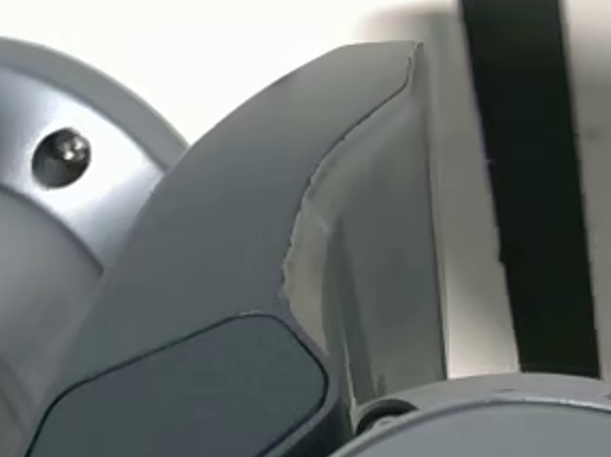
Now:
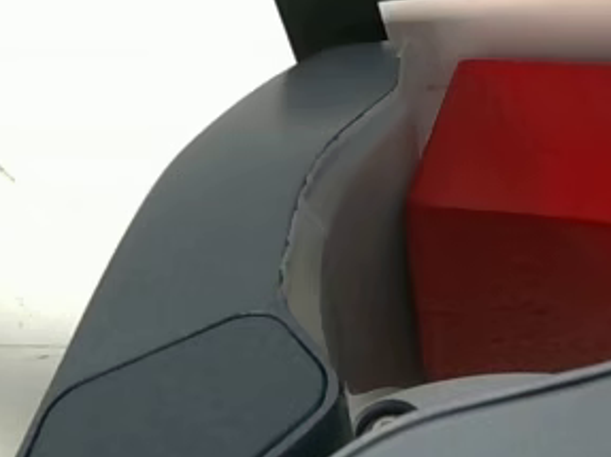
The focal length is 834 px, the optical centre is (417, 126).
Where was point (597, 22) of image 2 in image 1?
out of view
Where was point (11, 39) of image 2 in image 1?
out of view
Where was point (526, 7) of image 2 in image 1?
out of view
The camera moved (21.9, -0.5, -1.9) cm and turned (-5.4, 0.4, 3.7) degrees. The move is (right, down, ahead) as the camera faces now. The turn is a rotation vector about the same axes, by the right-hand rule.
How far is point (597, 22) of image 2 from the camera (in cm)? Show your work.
Same point in image 1: out of view, so can't triangulate
Depth ≈ 13.6 cm
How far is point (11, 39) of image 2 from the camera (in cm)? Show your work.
Same point in image 1: out of view, so can't triangulate
Depth ≈ 15.9 cm
